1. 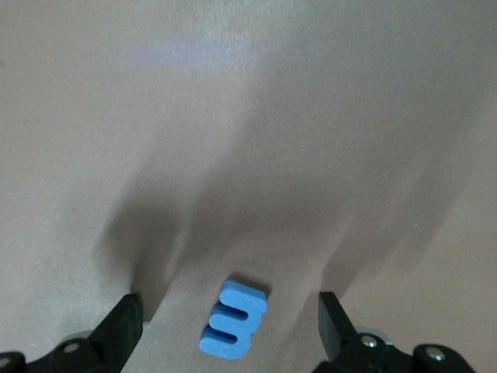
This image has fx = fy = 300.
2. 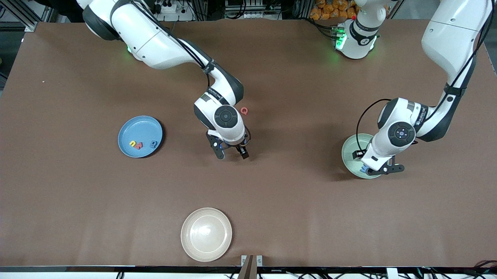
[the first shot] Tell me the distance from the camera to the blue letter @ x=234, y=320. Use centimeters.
about 14.5cm
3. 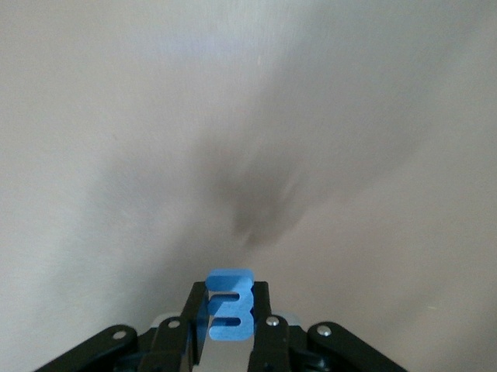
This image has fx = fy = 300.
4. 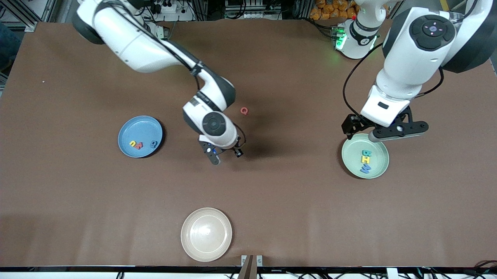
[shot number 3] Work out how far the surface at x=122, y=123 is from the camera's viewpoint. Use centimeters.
about 18.5cm
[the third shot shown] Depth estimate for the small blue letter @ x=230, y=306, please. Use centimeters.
about 14.8cm
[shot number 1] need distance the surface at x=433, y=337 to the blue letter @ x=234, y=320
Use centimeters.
about 11.4cm
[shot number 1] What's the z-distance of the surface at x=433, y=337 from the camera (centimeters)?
about 16.6cm
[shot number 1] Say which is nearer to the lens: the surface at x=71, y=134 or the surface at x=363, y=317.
the surface at x=71, y=134
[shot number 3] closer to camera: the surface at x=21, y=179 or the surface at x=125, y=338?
the surface at x=125, y=338
